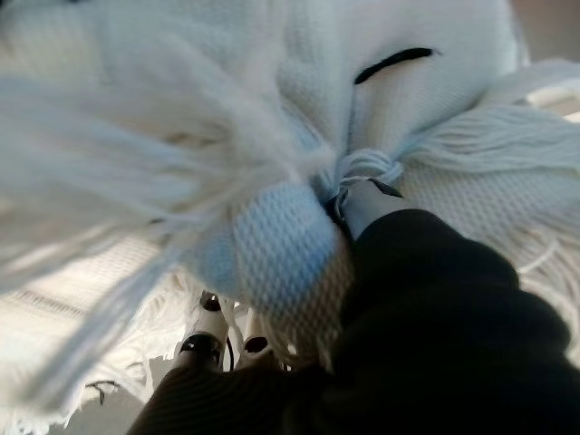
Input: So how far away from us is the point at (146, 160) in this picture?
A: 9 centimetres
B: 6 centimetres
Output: A
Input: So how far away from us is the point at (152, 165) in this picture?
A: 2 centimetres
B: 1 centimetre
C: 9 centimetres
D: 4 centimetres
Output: C
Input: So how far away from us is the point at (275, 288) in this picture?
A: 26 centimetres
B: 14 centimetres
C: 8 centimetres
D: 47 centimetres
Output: C
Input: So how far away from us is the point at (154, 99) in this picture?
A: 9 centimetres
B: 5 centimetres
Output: A
